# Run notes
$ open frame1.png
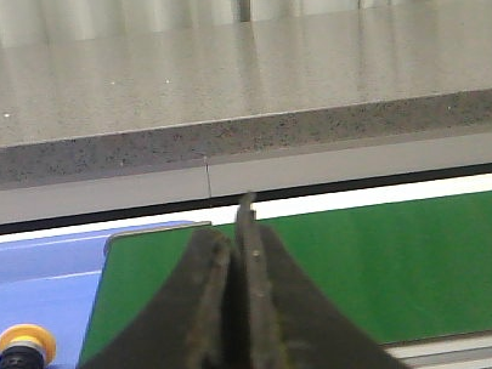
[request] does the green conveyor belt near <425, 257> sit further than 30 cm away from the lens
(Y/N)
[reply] Y.
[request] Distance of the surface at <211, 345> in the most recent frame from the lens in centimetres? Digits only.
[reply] 8.2
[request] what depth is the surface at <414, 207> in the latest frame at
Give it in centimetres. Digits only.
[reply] 43.8
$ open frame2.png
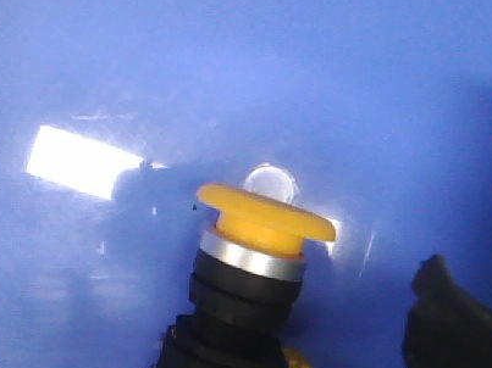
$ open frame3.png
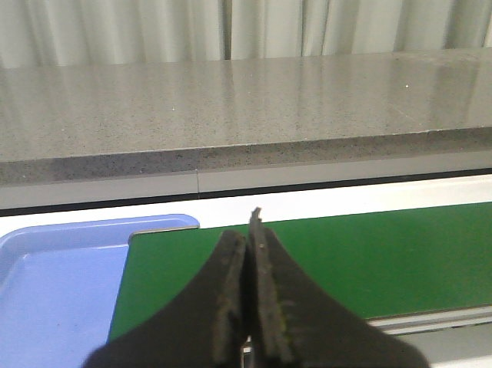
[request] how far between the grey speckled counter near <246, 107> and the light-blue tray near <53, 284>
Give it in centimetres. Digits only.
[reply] 45.8
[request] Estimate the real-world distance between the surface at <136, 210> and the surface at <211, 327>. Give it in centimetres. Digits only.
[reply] 55.6
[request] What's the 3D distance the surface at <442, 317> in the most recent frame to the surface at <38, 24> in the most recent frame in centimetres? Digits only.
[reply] 117.1
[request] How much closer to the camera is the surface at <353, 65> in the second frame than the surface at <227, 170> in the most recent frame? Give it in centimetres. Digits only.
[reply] 42.3
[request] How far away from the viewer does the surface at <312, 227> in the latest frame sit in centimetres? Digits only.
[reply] 43.3
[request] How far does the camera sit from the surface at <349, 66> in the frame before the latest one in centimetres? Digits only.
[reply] 18.3
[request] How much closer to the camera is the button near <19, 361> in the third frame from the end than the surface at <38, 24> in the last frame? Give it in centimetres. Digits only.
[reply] 67.1
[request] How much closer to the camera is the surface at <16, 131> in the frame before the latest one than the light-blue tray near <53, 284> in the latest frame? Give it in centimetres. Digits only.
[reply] 27.9
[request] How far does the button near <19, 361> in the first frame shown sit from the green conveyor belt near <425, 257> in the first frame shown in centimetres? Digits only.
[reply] 26.2
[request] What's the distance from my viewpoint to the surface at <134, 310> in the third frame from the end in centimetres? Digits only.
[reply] 36.0
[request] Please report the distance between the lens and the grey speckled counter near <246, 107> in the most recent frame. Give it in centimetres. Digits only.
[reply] 75.3
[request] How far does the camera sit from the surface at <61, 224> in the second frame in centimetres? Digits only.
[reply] 17.3
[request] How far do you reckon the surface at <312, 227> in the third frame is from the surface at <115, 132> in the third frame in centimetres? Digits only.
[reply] 38.2
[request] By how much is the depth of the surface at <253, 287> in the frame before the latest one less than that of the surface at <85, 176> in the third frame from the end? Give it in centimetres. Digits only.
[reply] 45.0
